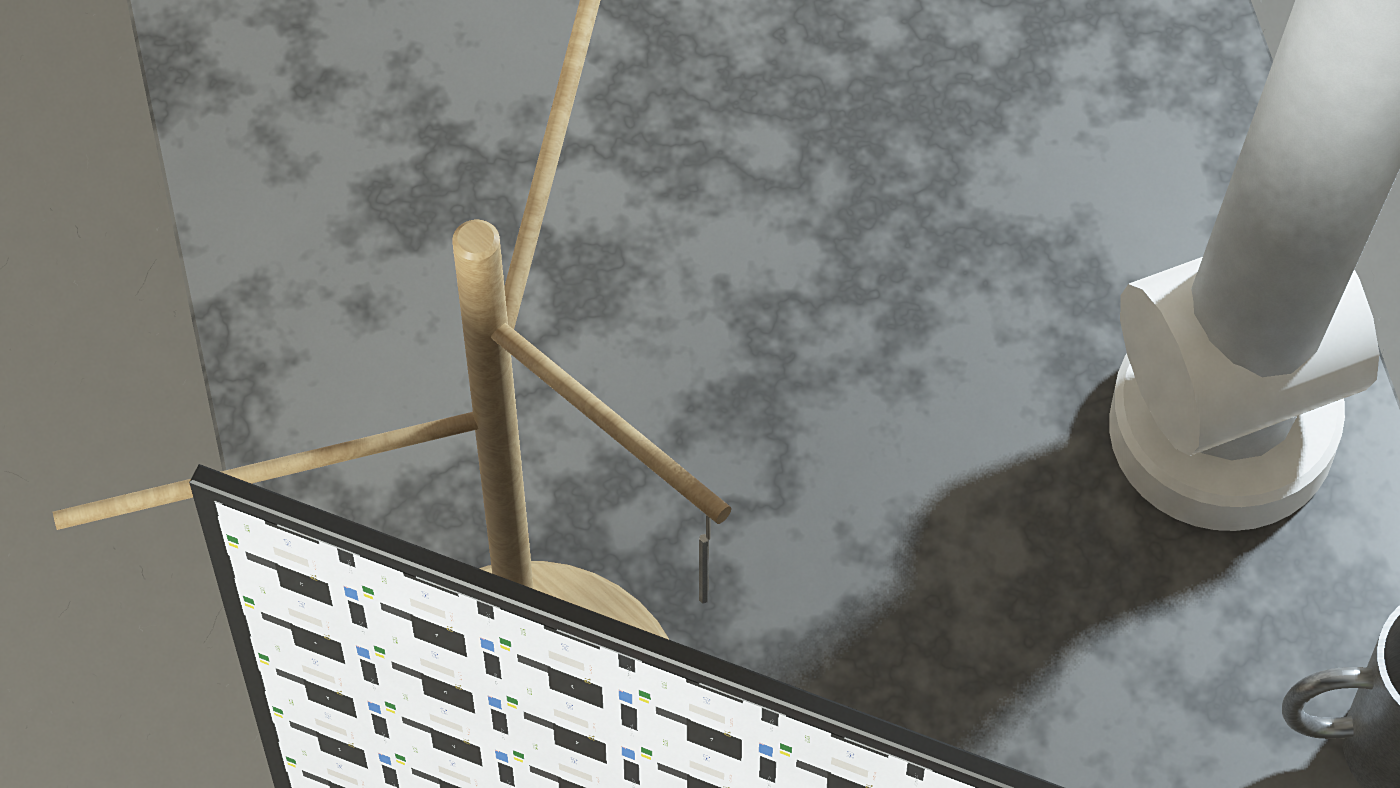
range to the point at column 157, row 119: 194cm
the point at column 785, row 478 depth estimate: 184cm
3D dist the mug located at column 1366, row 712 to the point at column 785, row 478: 31cm
